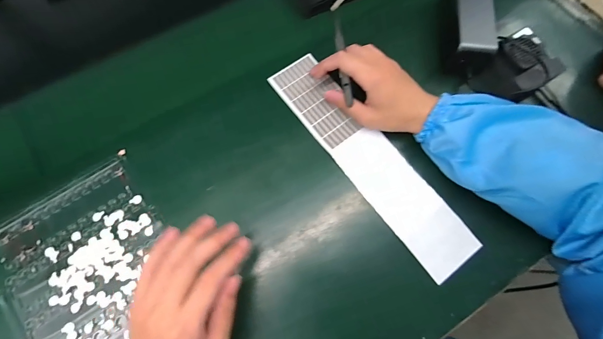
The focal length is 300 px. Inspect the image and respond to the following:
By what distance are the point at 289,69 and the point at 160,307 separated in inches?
12.29

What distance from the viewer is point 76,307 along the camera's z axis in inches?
12.35

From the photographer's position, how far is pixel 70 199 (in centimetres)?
34.5

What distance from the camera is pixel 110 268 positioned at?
0.324 metres

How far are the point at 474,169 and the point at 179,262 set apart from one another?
305mm

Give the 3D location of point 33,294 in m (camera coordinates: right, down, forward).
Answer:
(-0.280, 0.130, 0.315)

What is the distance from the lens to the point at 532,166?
1.017 feet

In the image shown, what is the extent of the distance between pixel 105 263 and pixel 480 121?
17.01 inches

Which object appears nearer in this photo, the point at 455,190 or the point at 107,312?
the point at 107,312

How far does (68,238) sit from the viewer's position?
1.090ft

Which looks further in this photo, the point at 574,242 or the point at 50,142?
the point at 50,142

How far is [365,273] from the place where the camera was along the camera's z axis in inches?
13.06

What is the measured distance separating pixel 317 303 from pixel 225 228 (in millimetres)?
143

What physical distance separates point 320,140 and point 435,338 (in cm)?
25.0

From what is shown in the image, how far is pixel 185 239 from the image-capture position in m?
0.254

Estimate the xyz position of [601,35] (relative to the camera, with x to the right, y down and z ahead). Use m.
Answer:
(0.426, -0.190, 0.430)

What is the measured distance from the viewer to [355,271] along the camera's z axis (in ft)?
1.094

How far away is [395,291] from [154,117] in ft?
1.160

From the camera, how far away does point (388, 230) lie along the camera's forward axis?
0.345m

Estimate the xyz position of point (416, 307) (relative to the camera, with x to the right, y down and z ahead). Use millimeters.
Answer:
(122, 146, 320)
